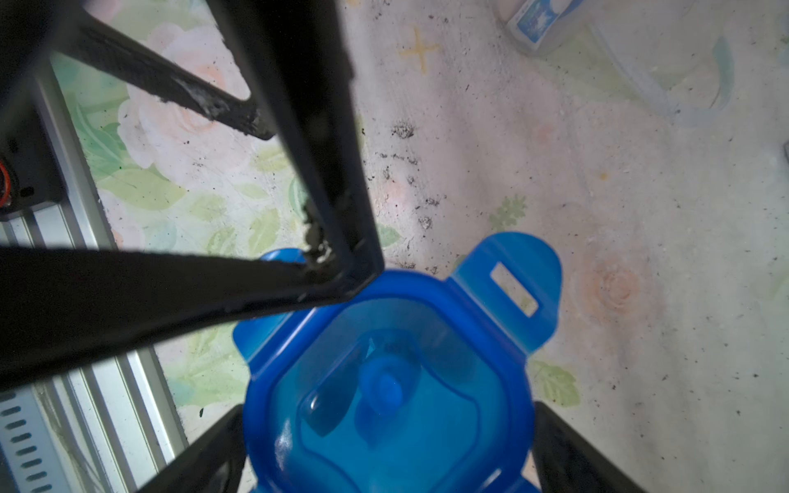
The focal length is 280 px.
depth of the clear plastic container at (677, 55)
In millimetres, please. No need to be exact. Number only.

225

